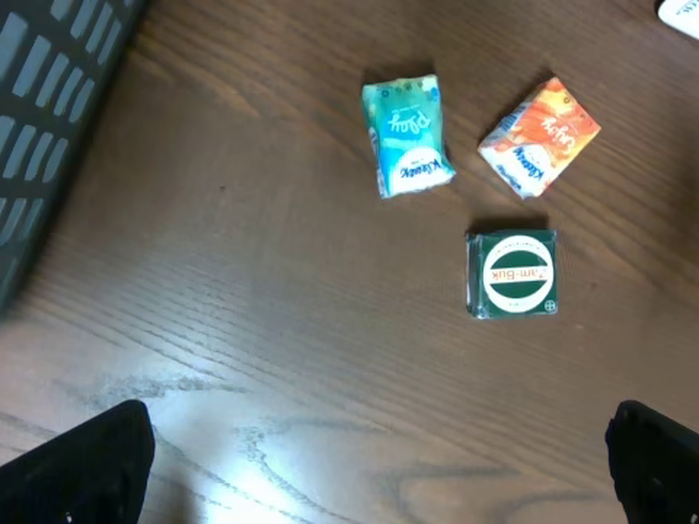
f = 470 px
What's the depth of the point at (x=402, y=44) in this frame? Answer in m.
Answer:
That's 0.341 m.
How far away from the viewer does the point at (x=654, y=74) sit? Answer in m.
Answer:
Maybe 0.368 m.
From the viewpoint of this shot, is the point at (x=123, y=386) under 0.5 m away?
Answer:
Yes
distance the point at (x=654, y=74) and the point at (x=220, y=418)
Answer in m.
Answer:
approx 0.431 m
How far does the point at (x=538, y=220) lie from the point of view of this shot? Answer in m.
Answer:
0.362 m.
